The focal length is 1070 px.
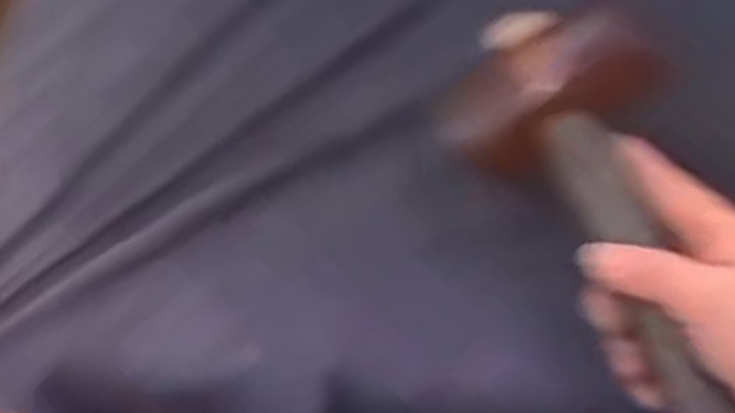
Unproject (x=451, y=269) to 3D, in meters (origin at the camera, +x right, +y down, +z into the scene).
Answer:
(0.040, 0.031, 0.537)

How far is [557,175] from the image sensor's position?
1.685ft

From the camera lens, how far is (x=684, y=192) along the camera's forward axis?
0.491 meters

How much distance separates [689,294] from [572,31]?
15.1 cm

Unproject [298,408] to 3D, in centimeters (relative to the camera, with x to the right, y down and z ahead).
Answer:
(-3.2, 9.5, 49.8)

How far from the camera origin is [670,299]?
0.464 metres

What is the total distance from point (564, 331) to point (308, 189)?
0.141 metres

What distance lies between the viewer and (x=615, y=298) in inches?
18.86

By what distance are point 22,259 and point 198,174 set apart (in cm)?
10.9

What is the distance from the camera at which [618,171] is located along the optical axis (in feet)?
1.651

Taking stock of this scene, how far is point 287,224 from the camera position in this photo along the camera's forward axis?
1.801 ft

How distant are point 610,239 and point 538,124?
63 millimetres

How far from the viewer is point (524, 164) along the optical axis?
0.520 metres

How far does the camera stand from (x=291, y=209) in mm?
547

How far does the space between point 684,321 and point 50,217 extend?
0.331m

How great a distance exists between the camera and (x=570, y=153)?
0.511m

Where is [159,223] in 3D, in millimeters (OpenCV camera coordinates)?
(-112, 9, 564)

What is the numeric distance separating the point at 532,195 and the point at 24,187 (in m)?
0.274
